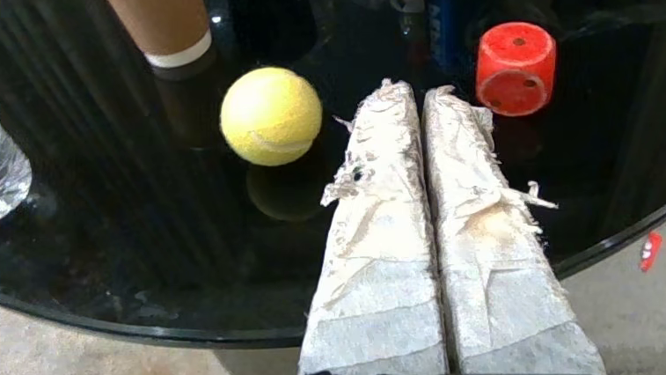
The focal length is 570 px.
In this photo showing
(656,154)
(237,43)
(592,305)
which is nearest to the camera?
(656,154)

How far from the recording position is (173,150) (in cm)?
42.2

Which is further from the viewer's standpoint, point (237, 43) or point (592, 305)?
point (592, 305)

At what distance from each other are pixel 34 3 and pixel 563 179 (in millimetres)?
543

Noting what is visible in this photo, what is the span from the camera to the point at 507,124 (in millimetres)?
386

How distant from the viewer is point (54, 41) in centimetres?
53.6

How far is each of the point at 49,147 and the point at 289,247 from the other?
221 millimetres

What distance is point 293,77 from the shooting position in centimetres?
36.7

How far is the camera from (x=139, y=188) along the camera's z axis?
404 millimetres

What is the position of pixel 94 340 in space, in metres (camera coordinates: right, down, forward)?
(-0.331, 0.210, 0.830)

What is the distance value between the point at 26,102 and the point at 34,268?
178 millimetres

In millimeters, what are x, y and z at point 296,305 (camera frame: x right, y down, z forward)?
(-20, 65, 326)

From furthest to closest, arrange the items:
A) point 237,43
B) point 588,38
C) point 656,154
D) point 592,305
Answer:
point 592,305, point 237,43, point 588,38, point 656,154

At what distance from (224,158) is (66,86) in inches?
7.22

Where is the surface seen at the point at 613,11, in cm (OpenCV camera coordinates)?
(23.2, -14.6, 44.3)

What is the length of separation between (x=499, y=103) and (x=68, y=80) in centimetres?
36.2

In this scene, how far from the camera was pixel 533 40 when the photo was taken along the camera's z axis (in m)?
0.36

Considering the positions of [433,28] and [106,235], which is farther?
[433,28]

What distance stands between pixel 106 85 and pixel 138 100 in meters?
0.04

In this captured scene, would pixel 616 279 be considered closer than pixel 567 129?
No

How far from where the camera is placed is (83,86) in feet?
1.60

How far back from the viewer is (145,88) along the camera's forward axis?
472 mm

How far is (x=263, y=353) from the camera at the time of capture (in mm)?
773
